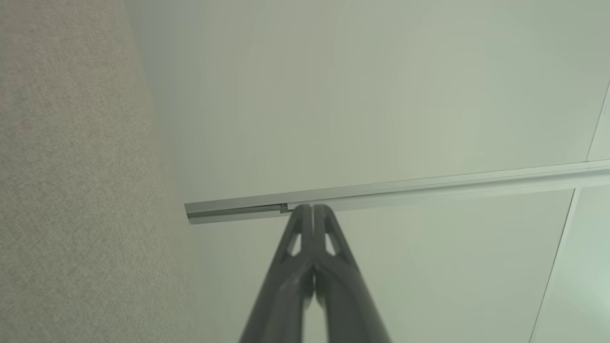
The surface at <579, 141> is at a depth of 73.1 cm.
The surface at <557, 187> is at a depth of 77.2 cm.
The surface at <607, 57> is at a depth of 65.5 cm.
